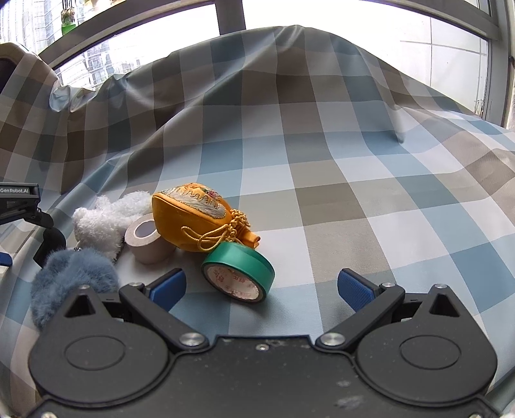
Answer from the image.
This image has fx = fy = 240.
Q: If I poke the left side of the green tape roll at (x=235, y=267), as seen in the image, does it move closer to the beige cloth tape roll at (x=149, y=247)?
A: no
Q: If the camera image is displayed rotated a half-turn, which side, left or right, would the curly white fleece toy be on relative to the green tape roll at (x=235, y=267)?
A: right
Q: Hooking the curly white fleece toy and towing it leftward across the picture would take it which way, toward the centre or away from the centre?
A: away from the centre
